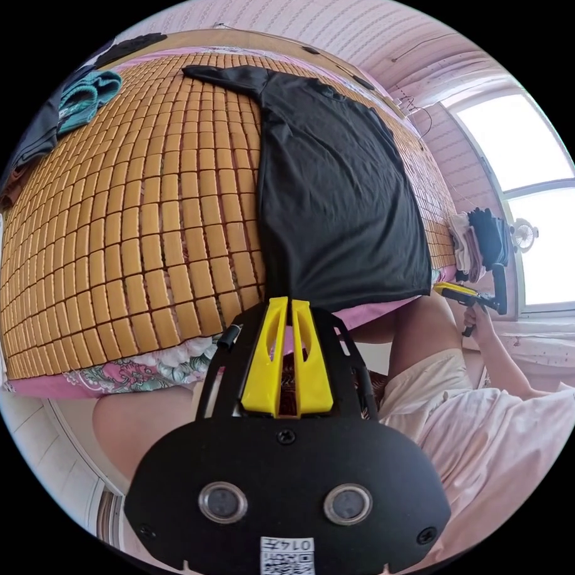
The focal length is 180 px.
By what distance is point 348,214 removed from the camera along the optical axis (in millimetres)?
312

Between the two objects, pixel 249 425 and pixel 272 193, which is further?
pixel 272 193

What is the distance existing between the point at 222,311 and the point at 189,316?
0.04 meters

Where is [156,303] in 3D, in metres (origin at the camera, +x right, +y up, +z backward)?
(-0.158, -0.017, -0.177)

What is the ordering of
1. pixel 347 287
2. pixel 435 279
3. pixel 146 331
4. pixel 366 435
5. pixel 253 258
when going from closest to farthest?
1. pixel 366 435
2. pixel 146 331
3. pixel 253 258
4. pixel 347 287
5. pixel 435 279

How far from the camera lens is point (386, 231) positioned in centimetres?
35.7

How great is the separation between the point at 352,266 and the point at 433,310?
0.42 m

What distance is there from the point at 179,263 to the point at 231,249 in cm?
7.0

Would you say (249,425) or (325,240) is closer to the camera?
(249,425)

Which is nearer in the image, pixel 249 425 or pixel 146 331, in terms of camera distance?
pixel 249 425

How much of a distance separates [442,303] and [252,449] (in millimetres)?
703

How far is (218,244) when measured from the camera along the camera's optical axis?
0.717ft

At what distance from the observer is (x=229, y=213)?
0.23m

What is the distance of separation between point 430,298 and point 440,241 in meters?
0.27

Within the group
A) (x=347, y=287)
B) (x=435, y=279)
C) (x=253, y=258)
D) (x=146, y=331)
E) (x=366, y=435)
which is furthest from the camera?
(x=435, y=279)

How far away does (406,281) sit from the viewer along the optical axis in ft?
1.25

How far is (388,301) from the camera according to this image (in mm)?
365

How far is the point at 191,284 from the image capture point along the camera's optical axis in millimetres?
199

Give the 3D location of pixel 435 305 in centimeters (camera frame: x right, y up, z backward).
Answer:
(50.7, -5.5, -47.0)

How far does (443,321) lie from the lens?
414 mm

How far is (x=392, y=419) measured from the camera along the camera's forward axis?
0.838 feet

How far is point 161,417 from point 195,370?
0.10 meters

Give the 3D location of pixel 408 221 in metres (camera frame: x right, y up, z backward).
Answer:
(0.345, 0.194, -0.416)
